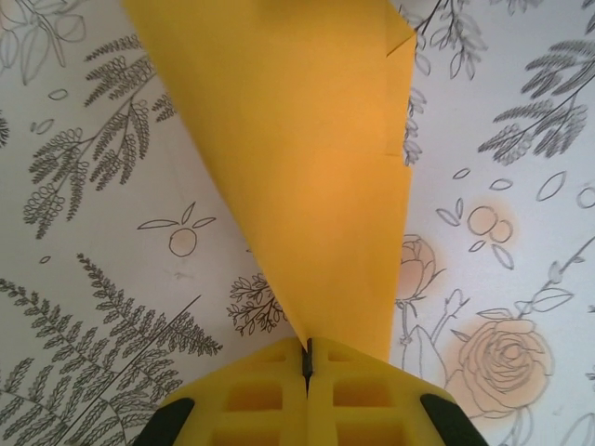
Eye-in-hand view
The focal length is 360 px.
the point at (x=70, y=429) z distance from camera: 103 millimeters
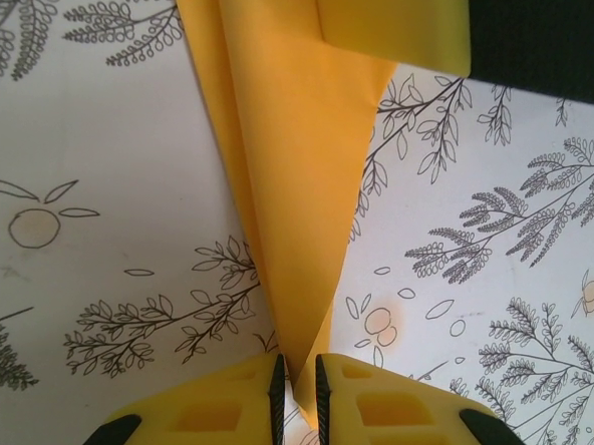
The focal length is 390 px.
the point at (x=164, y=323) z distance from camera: 88 millimeters
